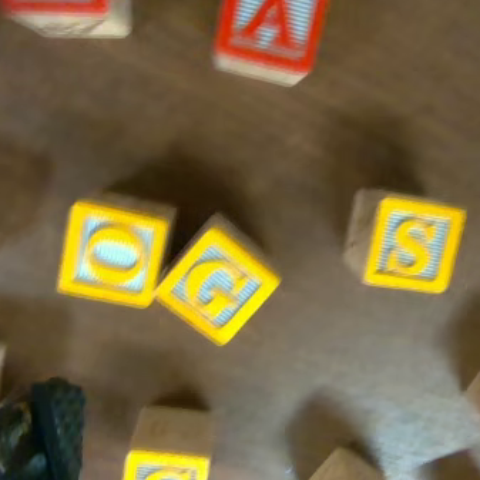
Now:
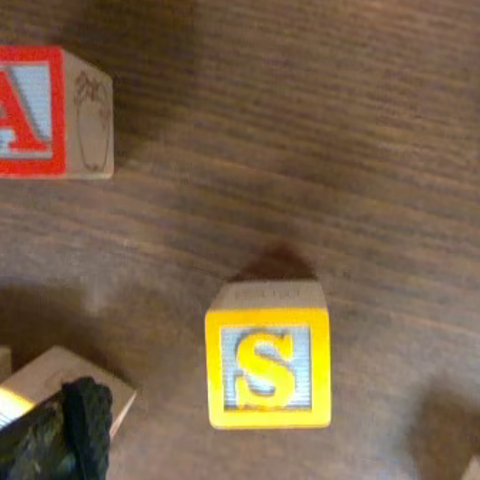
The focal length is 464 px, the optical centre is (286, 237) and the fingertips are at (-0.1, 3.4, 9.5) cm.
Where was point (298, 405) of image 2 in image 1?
[425, 276]
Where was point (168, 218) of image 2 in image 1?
[330, 129]
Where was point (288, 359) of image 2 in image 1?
[429, 243]
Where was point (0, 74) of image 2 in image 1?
out of view
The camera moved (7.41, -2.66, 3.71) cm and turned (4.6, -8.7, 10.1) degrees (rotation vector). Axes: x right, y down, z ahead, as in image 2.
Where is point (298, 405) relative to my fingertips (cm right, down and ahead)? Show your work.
In image 1: (425, 276)
Lens distortion: small
With the camera's turn undone = (425, 276) rotated by (-4.6, 8.7, -10.1) degrees = (516, 284)
Parallax in x = 516 - 298 = 218 px
Pixels from centre = 516 - 286 = 230 px
Depth = (focal length * move right - pixels from centre * move ahead) / parallax = (464 * 7.41 - 230 * 3.71) / 218 = (3438.24 - 853.3) / 218 = 2584.94 / 218 = 11.9 cm
Right of the camera = (x - centre x) * depth / focal length = (298 - 286) * 11.9 / 464 = 0.3 cm
Down from the camera = (y - centre y) * depth / focal length = (405 - 237) * 11.9 / 464 = 4.3 cm
Offset = (right, down, depth) - fingertips = (0.3, 4.3, 11.9) - (-0.1, 3.4, 9.5) = (0.4, 0.9, 2.4) cm
Would closing now pinch that exact spot? no
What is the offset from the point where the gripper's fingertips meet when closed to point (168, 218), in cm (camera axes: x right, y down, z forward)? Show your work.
In image 1: (330, 129)
Lens distortion: small
With the camera's turn undone = (330, 129) rotated by (-4.6, 8.7, -10.1) degrees = (384, 153)
Parallax in x = 384 - 168 = 216 px
Pixels from centre = 384 - 286 = 98 px
Depth = (focal length * move right - pixels from centre * move ahead) / parallax = (464 * 7.41 - 98 * 3.71) / 216 = (3438.24 - 363.58) / 216 = 3074.66 / 216 = 14.2 cm
Right of the camera = (x - centre x) * depth / focal length = (168 - 286) * 14.2 / 464 = -3.6 cm
Down from the camera = (y - centre y) * depth / focal length = (218 - 237) * 14.2 / 464 = -0.6 cm
Offset = (right, down, depth) - fingertips = (-3.6, -0.6, 14.2) - (-0.1, 3.4, 9.5) = (-3.5, -4.0, 4.7) cm
Would closing now pinch that exact spot? no
